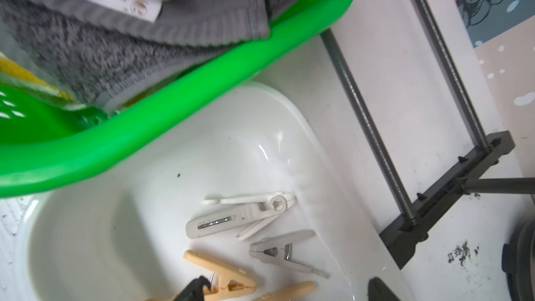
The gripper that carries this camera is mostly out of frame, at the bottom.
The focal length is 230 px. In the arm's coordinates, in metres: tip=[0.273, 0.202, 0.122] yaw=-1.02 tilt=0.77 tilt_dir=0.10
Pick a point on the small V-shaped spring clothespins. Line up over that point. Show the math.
Small V-shaped spring clothespins: pixel (224, 221)
Spot straight below the gripper: (239, 251)
Gap right in the picture ≈ -0.015 m
Gap up in the picture ≈ 0.023 m
Picture right, in the arm's axes = (cos(yaw), sin(yaw)) = (cos(-1.02), sin(-1.02)) = (0.523, -0.852)
Picture up, in the arm's axes = (-sin(yaw), cos(yaw)) = (0.852, 0.523)
Move = gap right · picture right + gap up · picture up = -0.015 · (0.523, -0.852) + 0.023 · (0.852, 0.523) = (0.012, 0.025) m
Target = tip + move = (0.273, 0.202) + (0.012, 0.025) = (0.285, 0.227) m
Length of the move = √(0.012² + 0.025²) = 0.028 m
Already lined up (within 0.02 m)? 0.028 ≥ 0.02, so no
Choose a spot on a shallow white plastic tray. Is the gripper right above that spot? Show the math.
Shallow white plastic tray: pixel (82, 241)
Spot straight below the gripper: (239, 251)
Gap right in the picture ≈ -0.100 m
Gap up in the picture ≈ 0.013 m
Picture right, in the arm's axes = (cos(yaw), sin(yaw)) = (cos(-1.02), sin(-1.02)) = (0.523, -0.852)
Picture up, in the arm's axes = (-sin(yaw), cos(yaw)) = (0.852, 0.523)
Move = gap right · picture right + gap up · picture up = -0.100 · (0.523, -0.852) + 0.013 · (0.852, 0.523) = (-0.041, 0.092) m
Target = tip + move = (0.273, 0.202) + (-0.041, 0.092) = (0.232, 0.294) m
Length of the move = √((-0.041)² + 0.092²) = 0.101 m
Lined up (within 0.02 m)? 0.101 ≥ 0.02, so no
